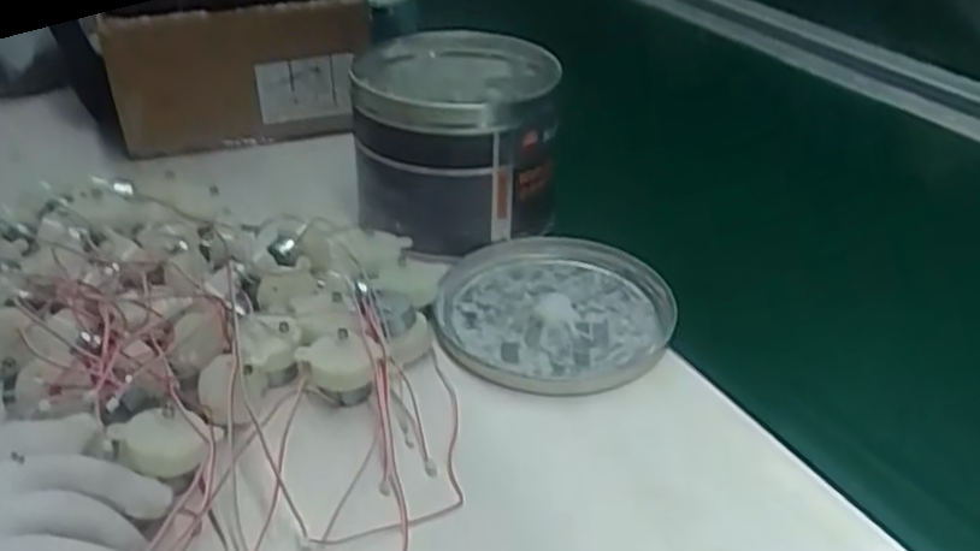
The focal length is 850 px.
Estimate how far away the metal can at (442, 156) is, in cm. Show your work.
Endpoints: (455, 29), (455, 256)
True size ≈ 14.4 cm
Size in the image = 256 - 29 = 227 px
Depth = focal length * true size / size in the image = 850 * 14.4 / 227 = 53.9 cm
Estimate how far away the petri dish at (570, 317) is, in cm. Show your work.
Endpoints: (433, 315), (677, 315)
True size ≈ 13.6 cm
Size in the image = 677 - 433 = 244 px
Depth = focal length * true size / size in the image = 850 * 13.6 / 244 = 47.4 cm
